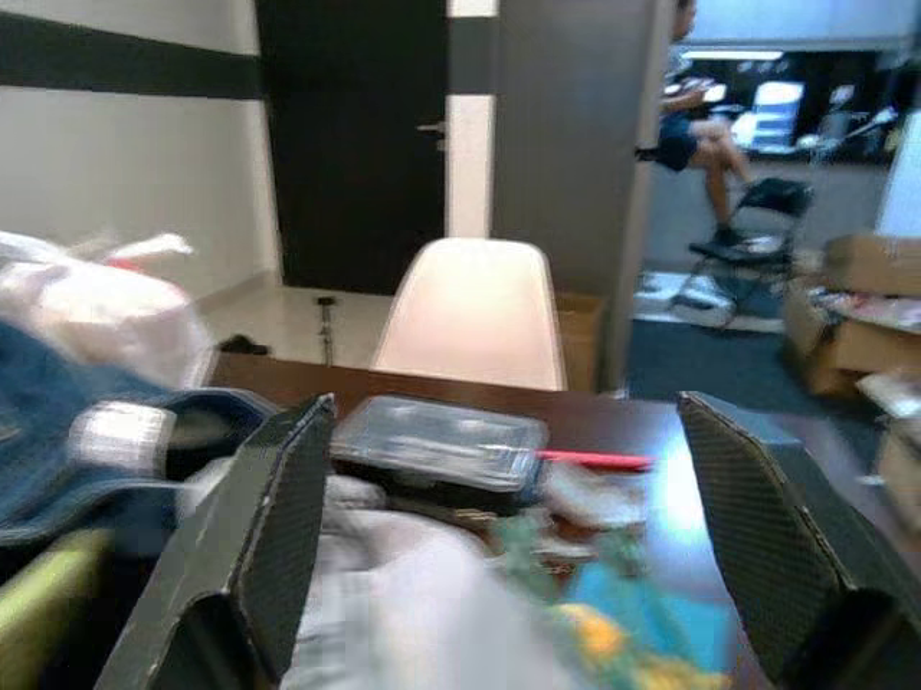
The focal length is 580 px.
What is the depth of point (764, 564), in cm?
8.1
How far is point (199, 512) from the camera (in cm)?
7.6
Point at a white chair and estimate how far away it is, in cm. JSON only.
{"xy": [475, 308], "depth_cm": 101.5}
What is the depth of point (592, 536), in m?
0.397
